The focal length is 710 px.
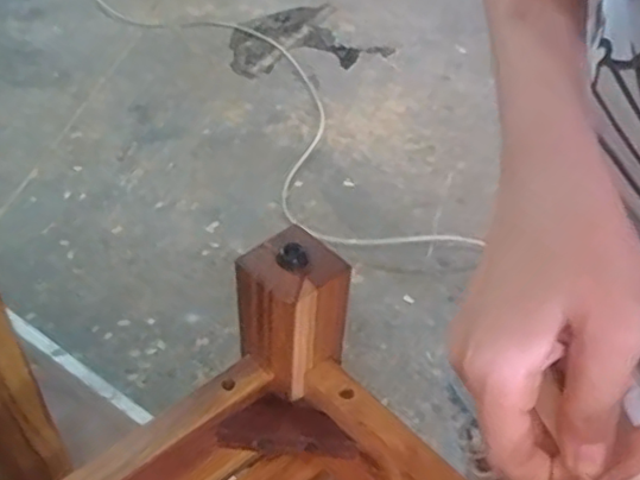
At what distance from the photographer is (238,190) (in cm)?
170.5

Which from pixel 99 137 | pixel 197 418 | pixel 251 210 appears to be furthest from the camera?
pixel 99 137

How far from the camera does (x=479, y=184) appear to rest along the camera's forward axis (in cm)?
177.5

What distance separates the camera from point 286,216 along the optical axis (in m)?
1.712

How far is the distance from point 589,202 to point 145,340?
1.217 metres

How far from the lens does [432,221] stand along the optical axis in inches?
65.68

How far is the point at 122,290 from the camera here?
149.4 centimetres

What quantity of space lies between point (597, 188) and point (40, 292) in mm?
1389

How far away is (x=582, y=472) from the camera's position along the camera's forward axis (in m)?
0.276

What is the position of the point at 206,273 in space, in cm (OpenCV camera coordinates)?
(-24.9, 7.3, 151.8)

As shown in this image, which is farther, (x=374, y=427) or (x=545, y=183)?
(x=374, y=427)

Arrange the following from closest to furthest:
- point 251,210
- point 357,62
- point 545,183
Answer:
point 545,183 < point 251,210 < point 357,62

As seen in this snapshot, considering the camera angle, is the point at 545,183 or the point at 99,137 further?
the point at 99,137

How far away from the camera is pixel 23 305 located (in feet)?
4.722

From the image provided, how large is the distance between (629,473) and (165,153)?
175.5cm

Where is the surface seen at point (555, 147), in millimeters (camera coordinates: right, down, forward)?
(87, -35, 290)

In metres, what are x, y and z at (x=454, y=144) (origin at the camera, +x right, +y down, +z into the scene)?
(0.329, -0.242, 1.900)

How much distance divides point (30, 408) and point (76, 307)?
41.13 inches

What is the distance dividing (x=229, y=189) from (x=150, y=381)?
561 mm

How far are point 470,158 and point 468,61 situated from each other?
18.14 inches

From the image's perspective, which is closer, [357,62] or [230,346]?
[230,346]

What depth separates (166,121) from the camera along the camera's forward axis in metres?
2.077

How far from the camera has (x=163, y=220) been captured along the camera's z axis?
64.58 inches
